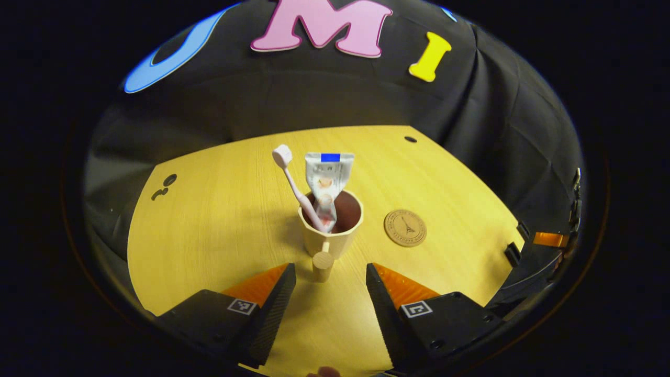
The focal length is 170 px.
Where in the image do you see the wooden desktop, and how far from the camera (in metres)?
[220, 231], 0.248 metres

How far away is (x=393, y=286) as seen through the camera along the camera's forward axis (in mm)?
95

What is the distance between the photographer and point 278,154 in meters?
0.131

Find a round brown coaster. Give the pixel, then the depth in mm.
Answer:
(405, 228), 299 mm

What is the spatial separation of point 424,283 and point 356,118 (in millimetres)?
589

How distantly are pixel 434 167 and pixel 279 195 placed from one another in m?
0.460

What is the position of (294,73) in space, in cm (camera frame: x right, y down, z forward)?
(-10.1, -34.7, 31.8)

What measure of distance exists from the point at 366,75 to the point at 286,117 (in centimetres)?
28.7

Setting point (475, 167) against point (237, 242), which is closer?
point (237, 242)

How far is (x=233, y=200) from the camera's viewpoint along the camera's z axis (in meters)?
0.301

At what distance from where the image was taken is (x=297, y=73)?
320 millimetres

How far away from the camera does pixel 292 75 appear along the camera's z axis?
1.054 feet

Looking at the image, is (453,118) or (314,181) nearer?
(314,181)

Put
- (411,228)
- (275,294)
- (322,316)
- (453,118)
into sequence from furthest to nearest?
1. (453,118)
2. (411,228)
3. (322,316)
4. (275,294)

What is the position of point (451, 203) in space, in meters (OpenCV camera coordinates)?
(0.305, 0.033, 0.358)

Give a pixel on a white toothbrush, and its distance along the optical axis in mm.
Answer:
[307, 207], 179 mm

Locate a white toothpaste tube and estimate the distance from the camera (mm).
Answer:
(325, 180), 182 mm

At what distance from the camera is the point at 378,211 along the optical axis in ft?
1.070

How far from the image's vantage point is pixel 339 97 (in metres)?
0.436

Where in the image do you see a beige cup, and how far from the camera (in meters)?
(335, 238), 0.183 meters

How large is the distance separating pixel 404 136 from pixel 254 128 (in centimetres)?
54.9

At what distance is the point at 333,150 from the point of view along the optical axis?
458mm
